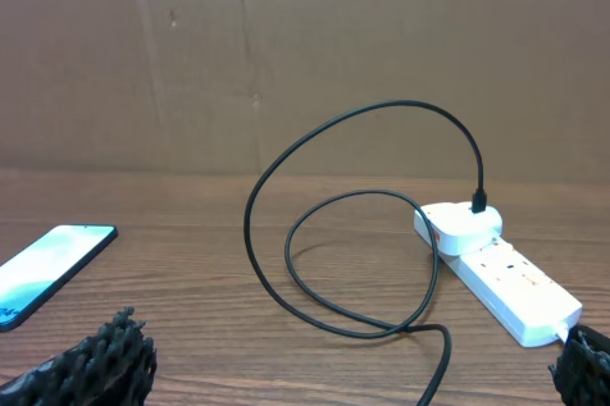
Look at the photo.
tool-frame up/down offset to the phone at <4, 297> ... down: 6.6 inches
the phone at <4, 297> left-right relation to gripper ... left
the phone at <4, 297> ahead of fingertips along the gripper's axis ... 8.7 inches
